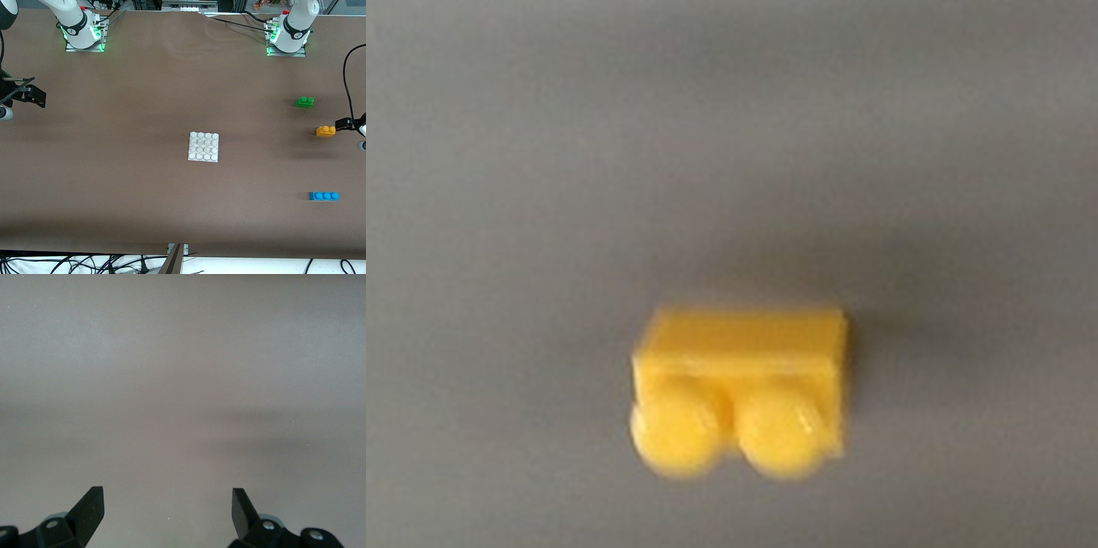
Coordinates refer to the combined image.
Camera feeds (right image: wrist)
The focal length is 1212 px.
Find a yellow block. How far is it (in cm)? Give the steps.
Position in the image: (744, 390)
Edge pixels: (632, 392), (847, 392)
Size in the image = 847 - 632 = 215 px
Actual size ≈ 6.5 cm
Distance from the camera = focal length · actual size / size in the image = 1212 · 6.5 / 215 = 36.6 cm
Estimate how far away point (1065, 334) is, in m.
0.398
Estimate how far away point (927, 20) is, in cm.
37.1
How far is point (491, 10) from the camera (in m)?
0.375
